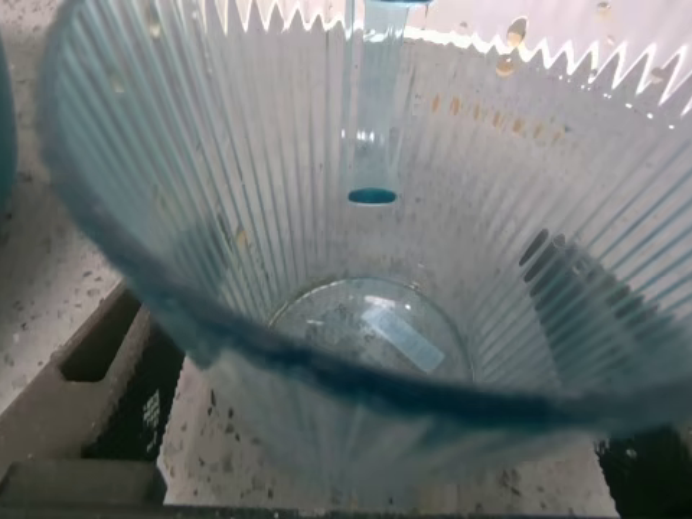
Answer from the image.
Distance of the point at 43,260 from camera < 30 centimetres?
yes
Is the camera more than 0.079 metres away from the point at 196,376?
yes
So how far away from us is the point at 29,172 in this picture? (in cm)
I'd estimate 17 centimetres.
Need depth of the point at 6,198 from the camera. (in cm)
15 centimetres, roughly.
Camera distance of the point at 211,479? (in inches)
Around 5 inches.
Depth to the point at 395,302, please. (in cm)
16 centimetres, roughly.
